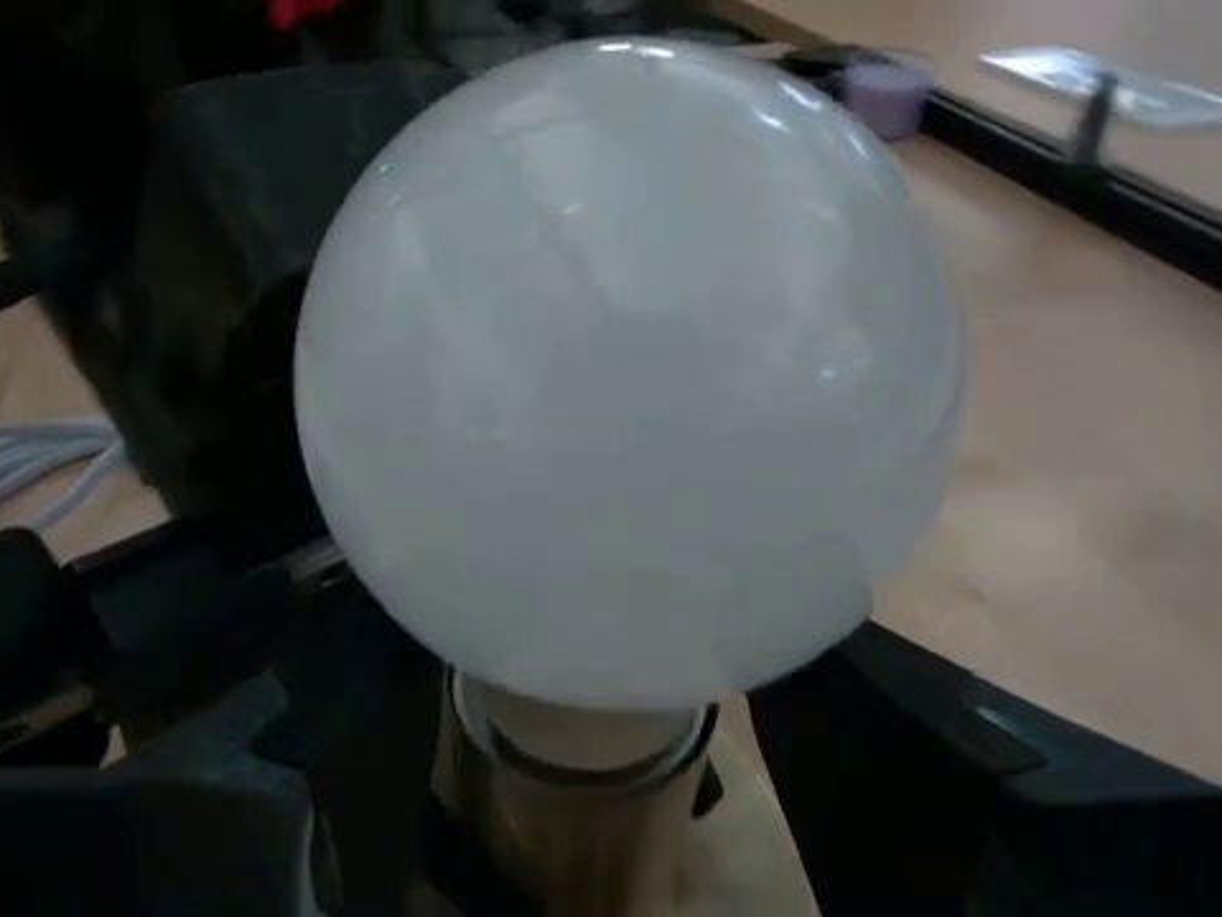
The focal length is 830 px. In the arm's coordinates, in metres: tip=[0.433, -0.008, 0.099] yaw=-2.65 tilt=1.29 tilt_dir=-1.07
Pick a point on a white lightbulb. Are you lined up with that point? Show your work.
White lightbulb: at (632, 360)
Where the gripper would land if lowered vertically: (591, 604)
Offset right in the picture ≈ 0.001 m
Offset up in the picture ≈ -0.020 m, ignoring height (the point only appears above the landing spot because of the viewpoint)
Picture right, in the arm's axes = (cos(yaw), sin(yaw)) = (cos(-2.65), sin(-2.65)) = (-0.882, -0.472)
Picture up, in the arm's axes = (-sin(yaw), cos(yaw)) = (0.472, -0.882)
Move = offset right × picture right + offset up × picture up = 0.001 × (-0.882, -0.472) + (-0.020) × (0.472, -0.882) = (-0.010, 0.017) m
New position = tip + move = (0.433, -0.008) + (-0.010, 0.017) = (0.423, 0.009) m
Length of the move = √((-0.010)² + 0.017²) = 0.01972 m
Lined up (within 0.02 m)? 0.01972 < 0.02, so yes
